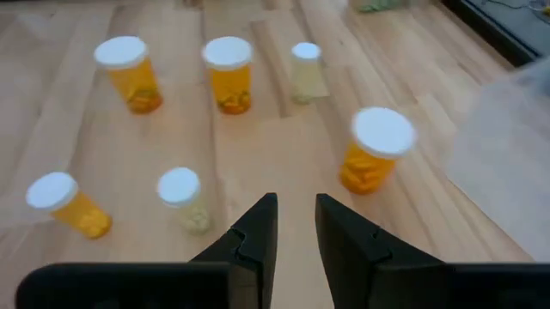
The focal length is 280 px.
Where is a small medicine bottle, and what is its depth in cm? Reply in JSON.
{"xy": [56, 196], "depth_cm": 17.3}
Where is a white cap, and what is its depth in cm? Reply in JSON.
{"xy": [384, 132], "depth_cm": 20.1}
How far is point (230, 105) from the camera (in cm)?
29.5
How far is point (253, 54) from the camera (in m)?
0.369
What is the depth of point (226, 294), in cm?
3.5
